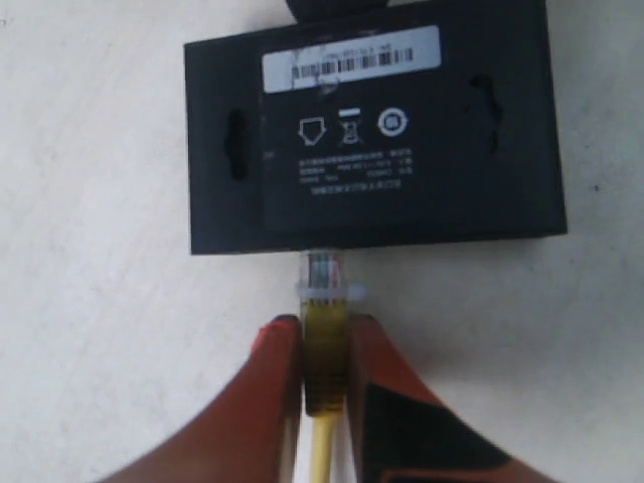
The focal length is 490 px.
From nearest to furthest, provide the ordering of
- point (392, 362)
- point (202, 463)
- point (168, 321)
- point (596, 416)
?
point (202, 463)
point (392, 362)
point (596, 416)
point (168, 321)

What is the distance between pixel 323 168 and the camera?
0.108 meters

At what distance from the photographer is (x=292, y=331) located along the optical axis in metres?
0.105

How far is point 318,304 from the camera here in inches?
4.33

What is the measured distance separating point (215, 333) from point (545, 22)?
10.9 centimetres

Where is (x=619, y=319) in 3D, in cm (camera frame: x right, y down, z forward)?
(6.8, 2.3, 11.4)

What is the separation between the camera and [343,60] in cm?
10.8

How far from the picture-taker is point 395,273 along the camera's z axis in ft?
0.416

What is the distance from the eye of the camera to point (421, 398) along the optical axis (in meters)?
0.081

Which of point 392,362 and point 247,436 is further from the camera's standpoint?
point 392,362

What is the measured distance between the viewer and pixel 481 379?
0.120 metres

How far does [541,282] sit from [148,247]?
0.106 meters

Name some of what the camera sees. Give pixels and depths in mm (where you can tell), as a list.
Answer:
- box (373, 152): 105 mm
- clear plug (324, 274)
- cable (324, 363)

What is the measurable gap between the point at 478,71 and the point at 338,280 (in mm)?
53

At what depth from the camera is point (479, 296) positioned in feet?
0.399

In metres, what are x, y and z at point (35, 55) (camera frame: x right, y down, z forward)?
(-0.091, -0.052, 0.160)

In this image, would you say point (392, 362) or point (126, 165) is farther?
point (126, 165)

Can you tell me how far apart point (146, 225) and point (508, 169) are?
10.1 cm
